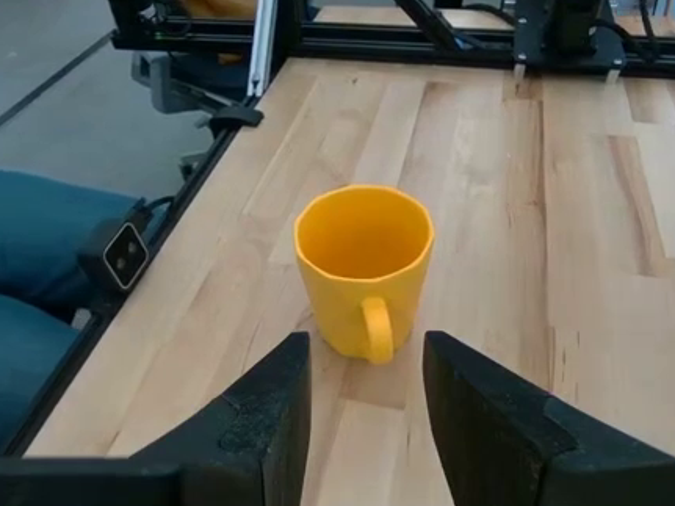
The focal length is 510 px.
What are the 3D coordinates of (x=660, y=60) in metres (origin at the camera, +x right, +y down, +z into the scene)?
(0.389, -0.232, 0.626)

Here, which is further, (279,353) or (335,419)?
(335,419)

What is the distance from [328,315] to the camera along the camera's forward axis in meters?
0.339

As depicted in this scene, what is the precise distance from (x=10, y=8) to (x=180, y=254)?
367.8 centimetres

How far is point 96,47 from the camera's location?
269.3cm

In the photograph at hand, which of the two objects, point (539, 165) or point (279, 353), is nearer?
point (279, 353)

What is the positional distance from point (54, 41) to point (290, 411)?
10.955ft

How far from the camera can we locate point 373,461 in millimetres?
319

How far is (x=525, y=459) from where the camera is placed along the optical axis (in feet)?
0.210

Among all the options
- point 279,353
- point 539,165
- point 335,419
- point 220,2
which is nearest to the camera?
point 279,353

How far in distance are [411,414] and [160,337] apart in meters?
0.200

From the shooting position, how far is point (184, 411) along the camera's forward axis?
34.9 cm

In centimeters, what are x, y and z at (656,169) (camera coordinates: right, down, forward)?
(31.2, -8.1, 50.5)

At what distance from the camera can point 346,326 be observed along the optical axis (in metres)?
0.334

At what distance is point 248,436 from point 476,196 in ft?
1.508

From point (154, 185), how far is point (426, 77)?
1.404 m

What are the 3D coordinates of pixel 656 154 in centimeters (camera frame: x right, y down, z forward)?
(32.3, -9.9, 52.3)

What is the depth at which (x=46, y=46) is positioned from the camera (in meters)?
2.748

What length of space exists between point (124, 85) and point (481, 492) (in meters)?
2.658

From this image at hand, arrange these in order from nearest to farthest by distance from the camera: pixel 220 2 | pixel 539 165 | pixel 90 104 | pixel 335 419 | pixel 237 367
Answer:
pixel 335 419
pixel 237 367
pixel 539 165
pixel 220 2
pixel 90 104

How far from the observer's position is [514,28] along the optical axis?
674mm

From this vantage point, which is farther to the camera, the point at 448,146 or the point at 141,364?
the point at 448,146

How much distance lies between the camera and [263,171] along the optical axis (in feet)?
1.756
